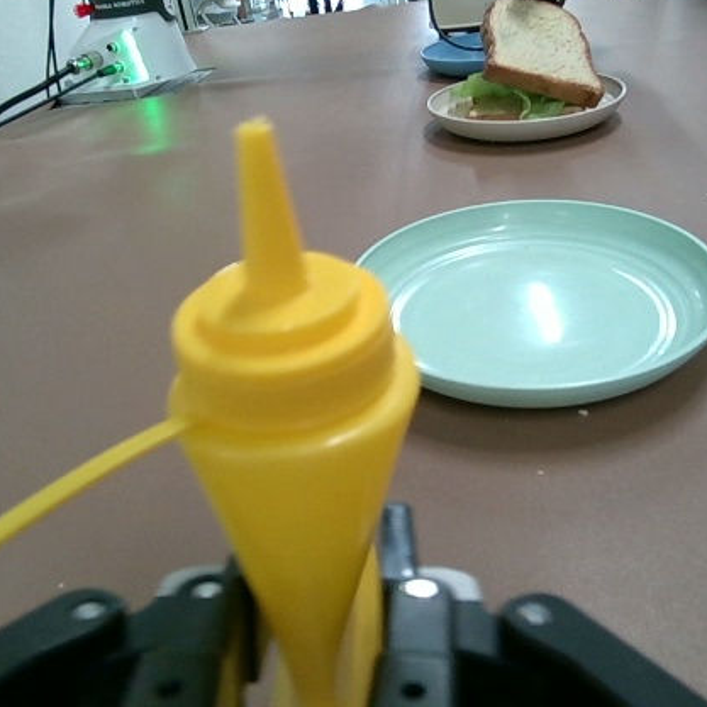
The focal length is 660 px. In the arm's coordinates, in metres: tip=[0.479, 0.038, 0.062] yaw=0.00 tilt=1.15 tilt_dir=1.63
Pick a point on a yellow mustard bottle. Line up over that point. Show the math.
Yellow mustard bottle: pixel (297, 384)
Where the gripper would land: (375, 691)
Offset right in the image: about 0.011 m (measured in the arm's xy plane; from this camera angle, the point appears left of the landing spot)
Offset up in the image: about -0.042 m (measured in the arm's xy plane; from this camera angle, the point appears above the landing spot)
Image right, in the arm's axes = (cos(yaw), sin(yaw)) = (cos(0.00), sin(0.00)) = (1.000, 0.000)
Image up, in the arm's axes = (-sin(yaw), cos(yaw)) = (0.000, 1.000)
Move = offset right * image right + offset up * image up = 0.011 * (1.000, 0.000) + (-0.042) * (0.000, 1.000) = (0.011, -0.042) m
New position = tip + move = (0.479, 0.038) + (0.011, -0.042) = (0.490, -0.004) m
Distance to move = sqrt(0.011^2 + (-0.042)^2) = 0.043 m
Already lined up (within 0.02 m)? 0.043 >= 0.02, so no
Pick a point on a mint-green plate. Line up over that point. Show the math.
Mint-green plate: pixel (531, 304)
Where the gripper would land: (375, 691)
Offset right in the image: about 0.090 m
Offset up in the image: about 0.200 m
Image right, in the arm's axes = (cos(yaw), sin(yaw)) = (cos(0.00), sin(0.00)) = (1.000, 0.000)
Image up, in the arm's axes = (-sin(yaw), cos(yaw)) = (0.000, 1.000)
Move = offset right * image right + offset up * image up = 0.090 * (1.000, 0.000) + 0.200 * (0.000, 1.000) = (0.090, 0.200) m
New position = tip + move = (0.479, 0.038) + (0.090, 0.200) = (0.569, 0.238) m
Distance to move = sqrt(0.090^2 + 0.200^2) = 0.219 m
Already lined up (within 0.02 m)? 0.219 >= 0.02, so no
